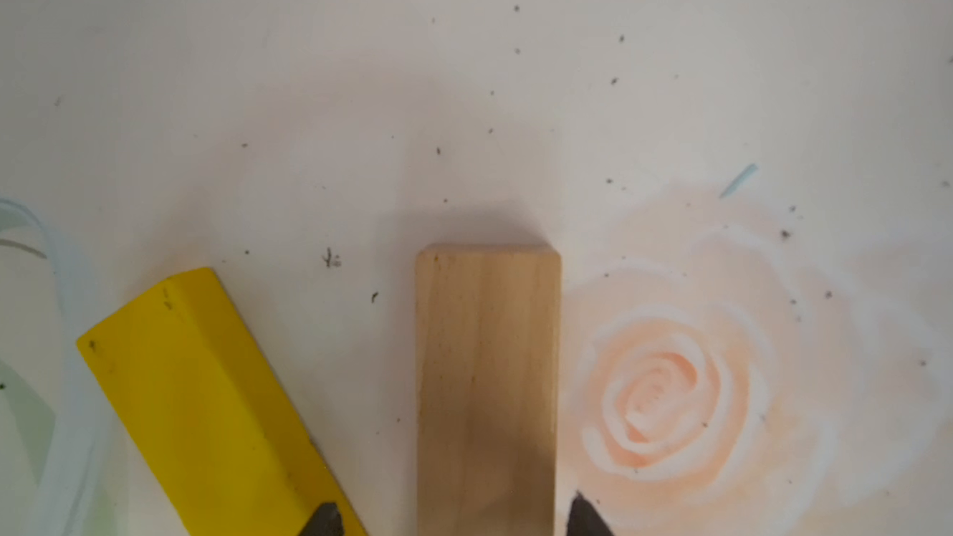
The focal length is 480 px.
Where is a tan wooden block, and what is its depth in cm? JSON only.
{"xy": [485, 288], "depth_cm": 10.0}
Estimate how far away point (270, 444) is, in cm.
10.9
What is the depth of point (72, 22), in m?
0.12
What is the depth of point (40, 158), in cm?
12.3
